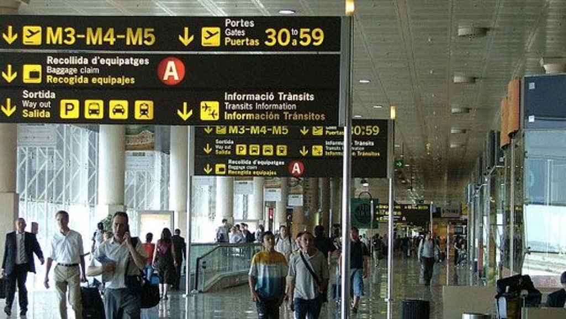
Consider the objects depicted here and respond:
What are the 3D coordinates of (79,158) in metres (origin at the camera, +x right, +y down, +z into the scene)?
(-8.06, -0.03, 42.69)

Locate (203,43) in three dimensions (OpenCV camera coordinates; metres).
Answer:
(-0.86, -1.24, 11.55)

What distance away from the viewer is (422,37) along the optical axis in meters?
24.5

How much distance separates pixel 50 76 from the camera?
11.9 m

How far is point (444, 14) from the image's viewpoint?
21828mm

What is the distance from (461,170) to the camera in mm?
75125

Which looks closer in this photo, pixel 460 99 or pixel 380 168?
pixel 380 168

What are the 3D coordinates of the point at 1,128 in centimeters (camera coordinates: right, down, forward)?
(-589, -64, 2250)

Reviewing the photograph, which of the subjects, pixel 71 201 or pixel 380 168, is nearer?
pixel 380 168

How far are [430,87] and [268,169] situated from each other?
12.2 m

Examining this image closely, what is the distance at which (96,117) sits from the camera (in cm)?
1184

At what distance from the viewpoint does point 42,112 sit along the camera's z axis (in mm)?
11828

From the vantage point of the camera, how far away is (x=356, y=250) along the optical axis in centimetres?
2234

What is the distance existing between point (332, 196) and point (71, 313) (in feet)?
190

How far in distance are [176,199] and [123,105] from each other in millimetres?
29324

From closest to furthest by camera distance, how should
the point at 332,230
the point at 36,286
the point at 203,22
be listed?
1. the point at 203,22
2. the point at 36,286
3. the point at 332,230

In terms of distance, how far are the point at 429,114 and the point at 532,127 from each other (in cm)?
2655

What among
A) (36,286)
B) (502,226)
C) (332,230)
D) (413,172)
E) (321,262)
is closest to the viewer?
(321,262)

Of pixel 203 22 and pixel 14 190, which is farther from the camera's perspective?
pixel 14 190

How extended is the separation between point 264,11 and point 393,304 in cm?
777

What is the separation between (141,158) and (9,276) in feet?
60.6

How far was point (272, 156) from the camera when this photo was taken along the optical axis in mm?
21891

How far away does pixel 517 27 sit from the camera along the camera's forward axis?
23.1 metres
